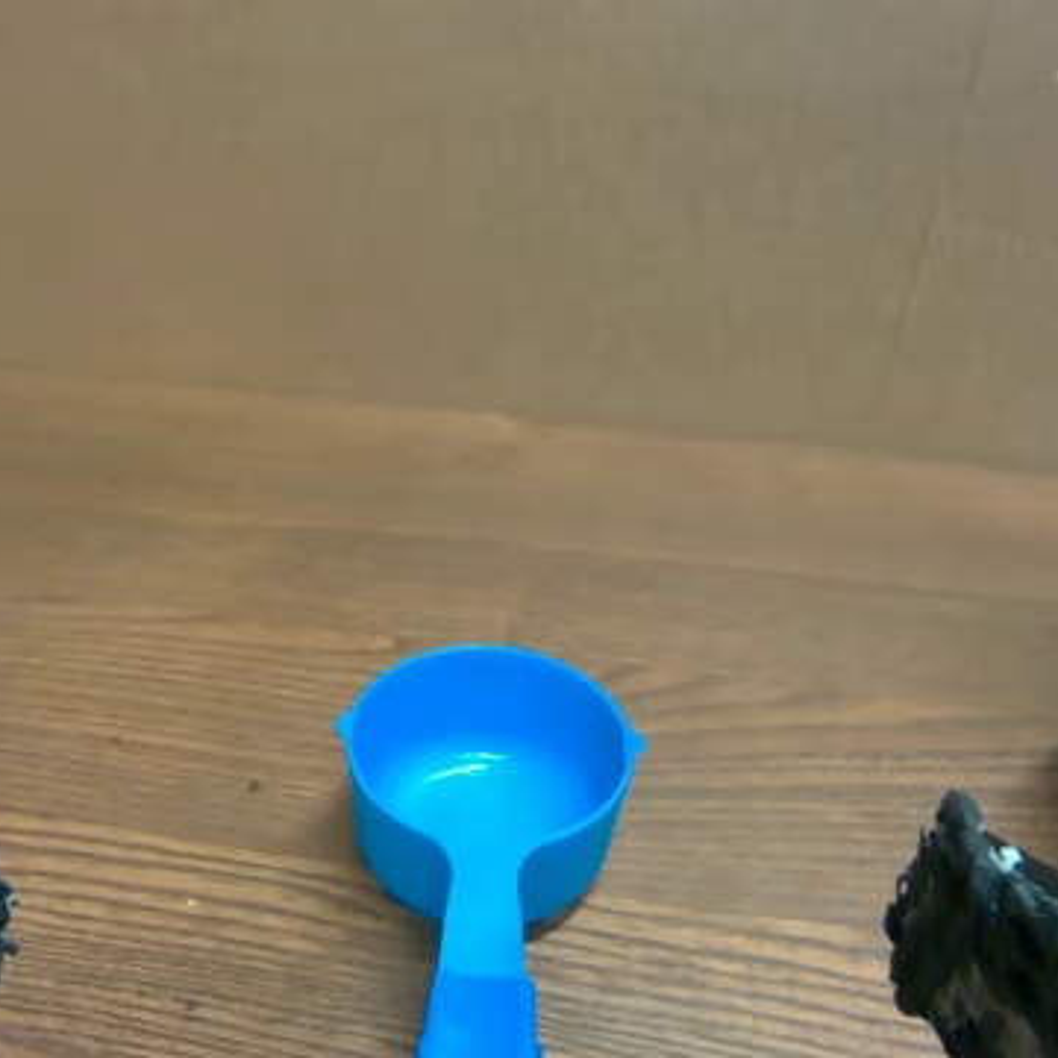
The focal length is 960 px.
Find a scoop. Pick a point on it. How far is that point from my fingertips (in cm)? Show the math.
Where the fingertips would meet: at (464, 870), depth: about 9.5 cm
Scoop: at (492, 745), depth: about 33.7 cm
Ahead = object depth - fingertip depth = 33.7 - 9.5 = 24.2 cm
Right of the fingertips: about 0.7 cm
Down from the fingertips: about 4.1 cm
Distance = sqrt(ahead^2 + right^2 + down^2) = sqrt(24.2^2 + 0.7^2 + 4.1^2) = 24.6 cm
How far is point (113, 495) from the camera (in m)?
0.508
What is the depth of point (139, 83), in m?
0.563
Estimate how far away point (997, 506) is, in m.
0.542
